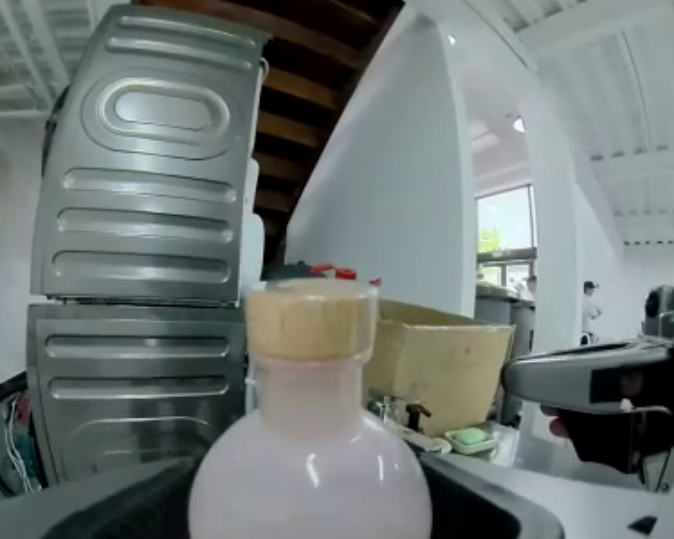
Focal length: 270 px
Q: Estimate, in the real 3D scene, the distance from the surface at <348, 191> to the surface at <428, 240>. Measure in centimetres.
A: 75.8 centimetres
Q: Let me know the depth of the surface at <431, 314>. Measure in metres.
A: 1.011 metres
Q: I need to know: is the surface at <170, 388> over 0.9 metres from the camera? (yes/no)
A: No
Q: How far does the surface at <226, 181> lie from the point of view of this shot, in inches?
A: 24.4 inches
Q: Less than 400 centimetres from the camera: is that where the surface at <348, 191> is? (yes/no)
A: Yes
